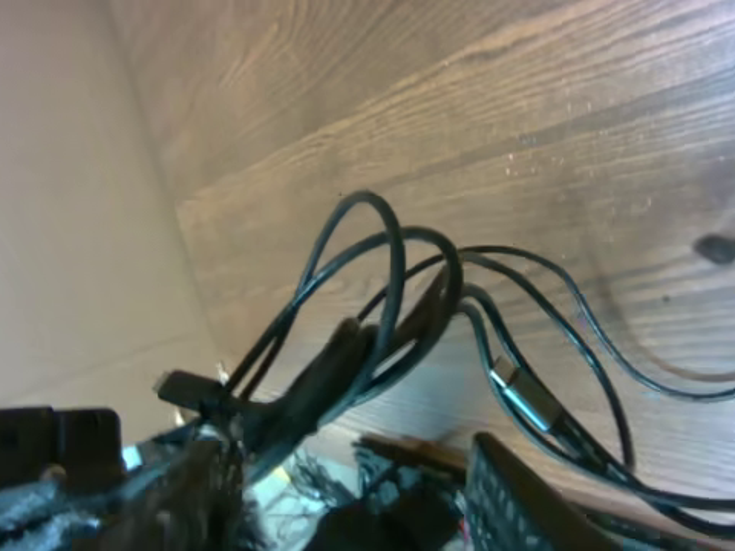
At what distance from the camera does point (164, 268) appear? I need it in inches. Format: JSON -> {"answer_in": 35.6}
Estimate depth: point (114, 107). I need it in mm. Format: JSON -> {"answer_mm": 862}
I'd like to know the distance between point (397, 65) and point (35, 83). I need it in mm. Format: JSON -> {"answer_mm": 695}
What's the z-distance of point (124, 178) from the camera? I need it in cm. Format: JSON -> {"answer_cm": 86.9}
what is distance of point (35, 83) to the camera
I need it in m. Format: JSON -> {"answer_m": 0.793}
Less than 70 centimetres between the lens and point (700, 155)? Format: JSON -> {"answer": true}
